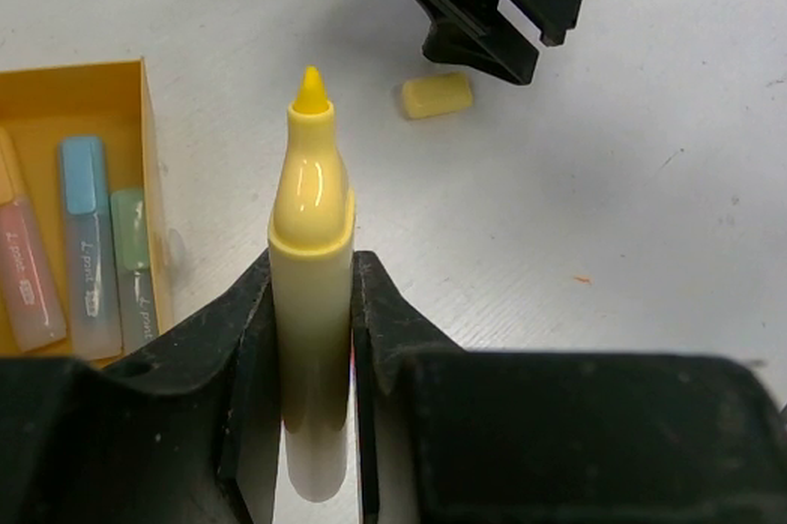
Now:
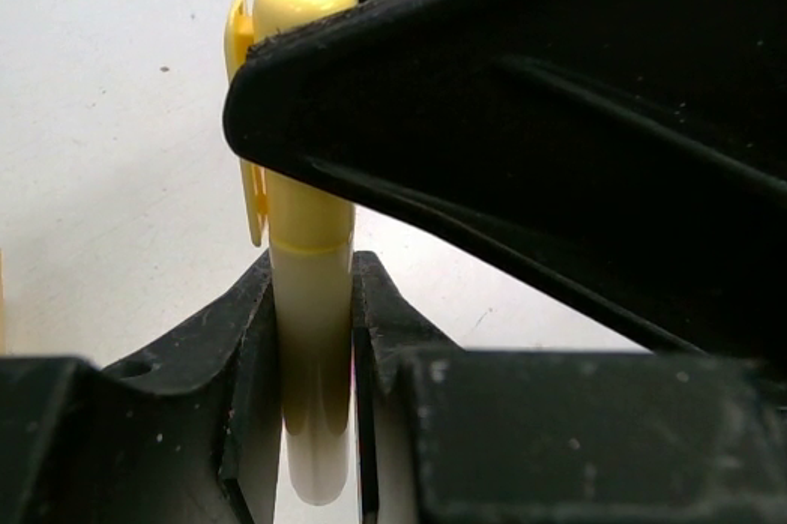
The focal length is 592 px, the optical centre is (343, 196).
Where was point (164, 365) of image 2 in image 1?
on the gripper
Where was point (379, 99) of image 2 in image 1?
moved
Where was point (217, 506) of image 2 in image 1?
on the gripper
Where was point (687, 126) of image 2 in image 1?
out of view
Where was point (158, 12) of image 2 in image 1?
out of view
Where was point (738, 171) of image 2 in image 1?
out of view
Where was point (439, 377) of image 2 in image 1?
on the gripper
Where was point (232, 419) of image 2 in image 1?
on the gripper
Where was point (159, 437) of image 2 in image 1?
on the gripper
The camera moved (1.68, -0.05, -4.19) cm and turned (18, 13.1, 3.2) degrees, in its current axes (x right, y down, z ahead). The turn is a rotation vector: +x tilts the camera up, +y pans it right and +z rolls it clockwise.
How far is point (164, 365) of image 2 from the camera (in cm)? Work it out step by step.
Match in image 1: it moves with the camera, so can't triangulate
Estimated depth ≈ 7.5 cm
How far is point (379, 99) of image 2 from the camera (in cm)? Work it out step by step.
Match in image 1: it moved, so can't triangulate
Estimated depth ≈ 7.0 cm
